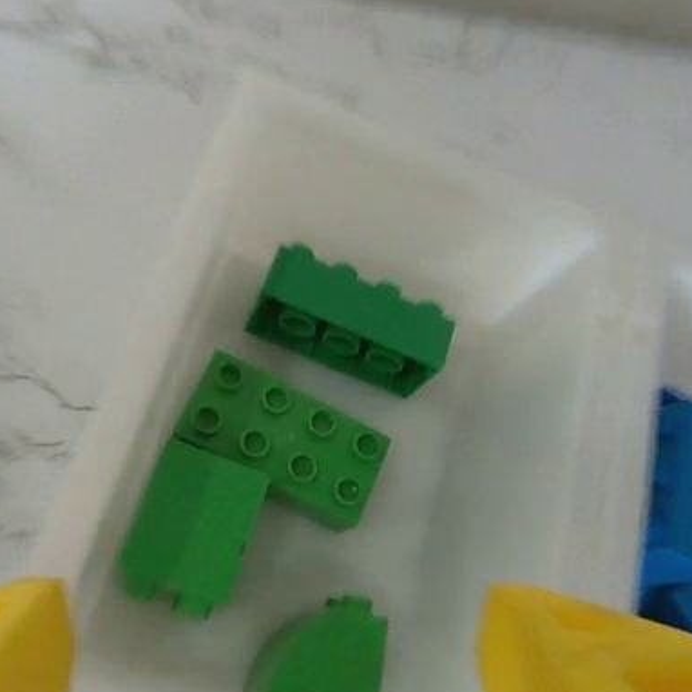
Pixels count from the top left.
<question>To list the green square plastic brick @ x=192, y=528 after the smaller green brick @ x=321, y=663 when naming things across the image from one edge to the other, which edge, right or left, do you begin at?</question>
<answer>Right.</answer>
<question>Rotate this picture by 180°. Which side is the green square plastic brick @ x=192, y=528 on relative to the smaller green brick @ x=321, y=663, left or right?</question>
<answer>Right.</answer>
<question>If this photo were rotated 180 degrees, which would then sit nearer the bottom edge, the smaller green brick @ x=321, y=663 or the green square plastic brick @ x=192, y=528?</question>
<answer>The green square plastic brick.</answer>
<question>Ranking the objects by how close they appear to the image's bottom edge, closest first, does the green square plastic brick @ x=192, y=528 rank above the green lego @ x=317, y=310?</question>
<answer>Yes.</answer>
